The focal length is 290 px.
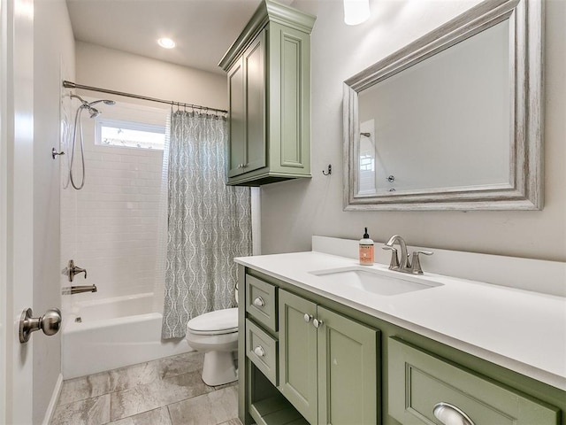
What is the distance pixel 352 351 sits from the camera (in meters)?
0.86

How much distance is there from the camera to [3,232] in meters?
0.51

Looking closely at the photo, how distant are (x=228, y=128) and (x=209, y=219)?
0.79 m

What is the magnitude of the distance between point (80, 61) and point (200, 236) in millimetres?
1954

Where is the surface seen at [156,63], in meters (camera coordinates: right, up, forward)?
(-1.28, 1.51, 2.91)

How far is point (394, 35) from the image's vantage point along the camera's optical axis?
54.7 inches

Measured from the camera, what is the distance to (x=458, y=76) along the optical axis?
3.74 feet

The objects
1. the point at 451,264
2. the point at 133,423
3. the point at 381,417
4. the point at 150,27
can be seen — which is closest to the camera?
the point at 381,417

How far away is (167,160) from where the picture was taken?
2412 mm

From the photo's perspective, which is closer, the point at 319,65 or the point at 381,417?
the point at 381,417

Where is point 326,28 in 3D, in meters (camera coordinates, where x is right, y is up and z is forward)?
(0.28, 1.16, 1.82)

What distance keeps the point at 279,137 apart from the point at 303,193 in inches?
17.3

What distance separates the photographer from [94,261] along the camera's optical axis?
279cm

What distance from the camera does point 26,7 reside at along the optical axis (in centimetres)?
65

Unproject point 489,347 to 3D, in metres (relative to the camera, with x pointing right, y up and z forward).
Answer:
(0.39, -0.26, 0.54)

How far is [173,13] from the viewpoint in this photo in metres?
2.22

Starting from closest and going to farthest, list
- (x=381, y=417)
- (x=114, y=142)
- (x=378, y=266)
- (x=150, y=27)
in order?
(x=381, y=417)
(x=378, y=266)
(x=150, y=27)
(x=114, y=142)

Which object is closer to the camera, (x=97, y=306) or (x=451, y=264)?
(x=451, y=264)

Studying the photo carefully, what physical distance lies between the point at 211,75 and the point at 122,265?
223 centimetres

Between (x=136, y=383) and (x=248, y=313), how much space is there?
118 cm

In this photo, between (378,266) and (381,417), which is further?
(378,266)

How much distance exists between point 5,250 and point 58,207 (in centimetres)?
181

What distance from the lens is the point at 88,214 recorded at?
9.07ft
